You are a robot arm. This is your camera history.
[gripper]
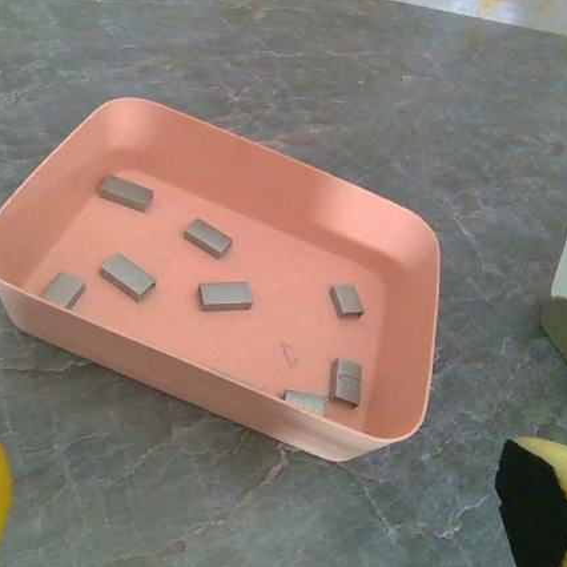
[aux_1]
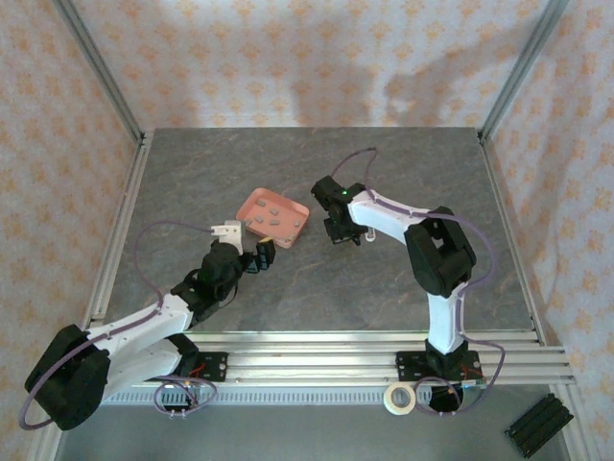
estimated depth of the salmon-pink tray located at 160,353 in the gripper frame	18.4 cm.
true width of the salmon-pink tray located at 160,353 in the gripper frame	18.2 cm.
